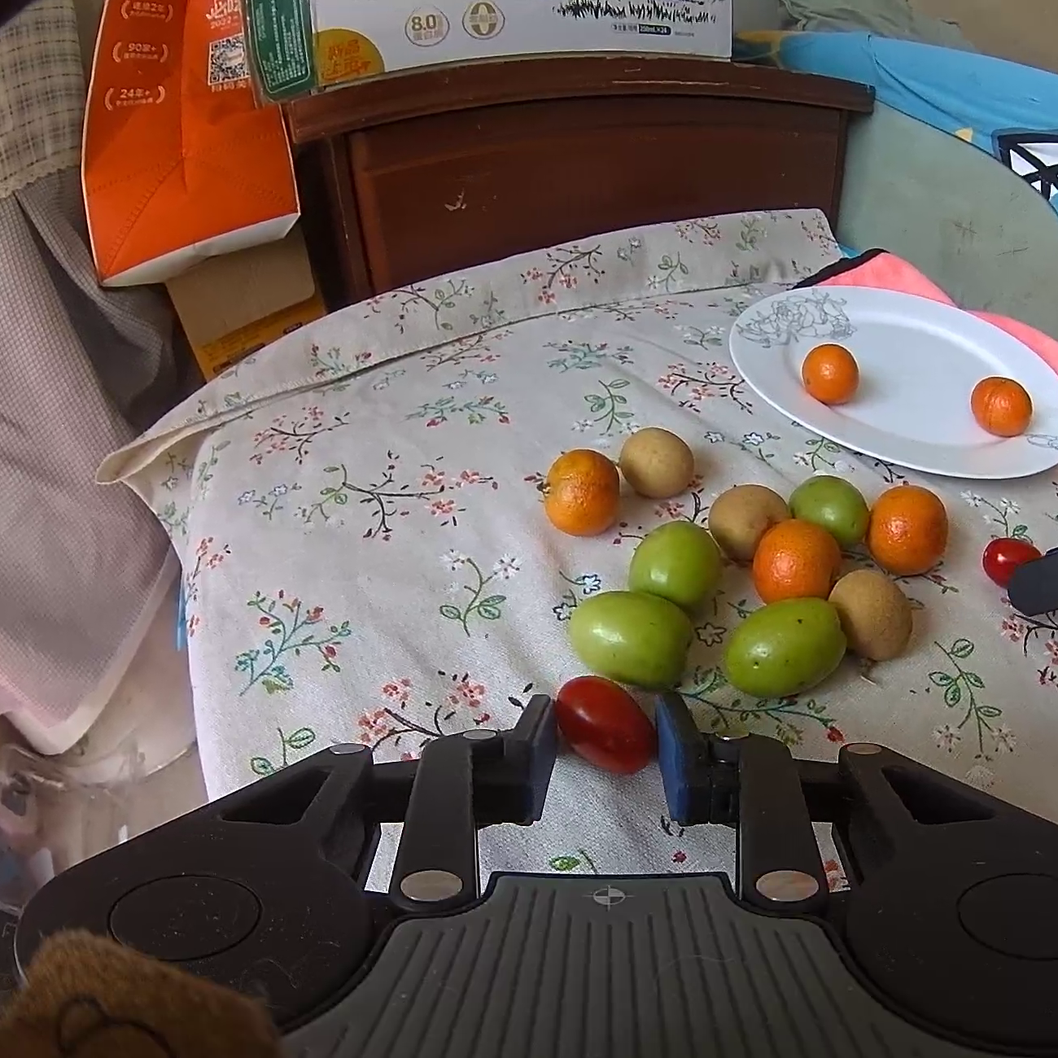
Suppose a camera move to centre the white plate near [924, 354] is too large. Which side of centre will the white plate near [924, 354] end up on, left or right?
left
If the camera pans steadily, which direction, left or right, makes the white plate near [924, 354] drop out of view soonest?
left
The small orange near [797, 556] gets reached by a sideways scan starting at the image centre if the scan goes which way, left or right?
right
If the small orange near [797, 556] is going to bump into the red cherry tomato near [603, 725] by moving sideways, it has to move which way in the picture, right or left?
left
